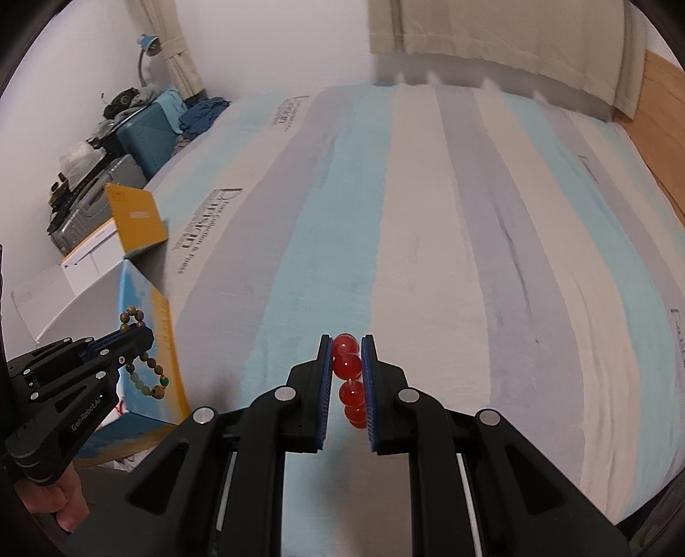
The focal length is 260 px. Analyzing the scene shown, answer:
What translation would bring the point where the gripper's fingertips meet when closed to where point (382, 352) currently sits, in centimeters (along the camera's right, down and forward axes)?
(3.6, 4.8, 16.7)

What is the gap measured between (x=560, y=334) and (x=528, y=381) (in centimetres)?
8.9

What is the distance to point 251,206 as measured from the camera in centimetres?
50.6

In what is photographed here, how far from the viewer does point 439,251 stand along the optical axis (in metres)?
0.38

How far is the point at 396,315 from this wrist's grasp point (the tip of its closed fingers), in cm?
20.2

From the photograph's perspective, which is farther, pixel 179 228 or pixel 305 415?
pixel 179 228

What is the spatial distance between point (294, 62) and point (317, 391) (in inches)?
48.86

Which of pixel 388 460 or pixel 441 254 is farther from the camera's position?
pixel 441 254

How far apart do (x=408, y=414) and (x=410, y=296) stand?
0.907ft

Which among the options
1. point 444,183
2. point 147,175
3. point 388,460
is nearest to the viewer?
point 388,460

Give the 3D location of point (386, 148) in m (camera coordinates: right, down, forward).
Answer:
(0.089, -0.321, 0.584)

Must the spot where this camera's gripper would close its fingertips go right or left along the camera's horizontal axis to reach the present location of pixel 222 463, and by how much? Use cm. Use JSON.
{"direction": "left", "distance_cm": 3.6}

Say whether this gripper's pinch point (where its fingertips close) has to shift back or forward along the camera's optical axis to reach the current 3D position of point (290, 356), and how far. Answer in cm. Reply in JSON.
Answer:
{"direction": "forward", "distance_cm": 17.8}

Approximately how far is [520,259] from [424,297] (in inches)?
7.08

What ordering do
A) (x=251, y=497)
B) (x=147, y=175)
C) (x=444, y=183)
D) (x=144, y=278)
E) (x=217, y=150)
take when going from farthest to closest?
(x=147, y=175) → (x=217, y=150) → (x=444, y=183) → (x=144, y=278) → (x=251, y=497)

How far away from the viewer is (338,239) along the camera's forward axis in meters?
0.41

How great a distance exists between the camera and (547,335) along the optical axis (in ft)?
0.90

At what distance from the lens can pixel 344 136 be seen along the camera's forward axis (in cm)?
64.5

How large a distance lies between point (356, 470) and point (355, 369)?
0.19 metres

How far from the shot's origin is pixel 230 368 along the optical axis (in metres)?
0.30

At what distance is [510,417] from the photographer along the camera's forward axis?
229 millimetres

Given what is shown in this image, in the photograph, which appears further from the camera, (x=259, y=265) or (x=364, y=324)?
(x=259, y=265)

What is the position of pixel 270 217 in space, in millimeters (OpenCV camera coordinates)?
(-149, -117, 473)

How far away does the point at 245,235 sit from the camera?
1.474 feet

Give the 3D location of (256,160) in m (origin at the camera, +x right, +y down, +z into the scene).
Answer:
(-0.255, -0.325, 0.639)

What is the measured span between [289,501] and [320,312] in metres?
0.24

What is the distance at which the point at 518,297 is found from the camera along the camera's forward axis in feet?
1.03
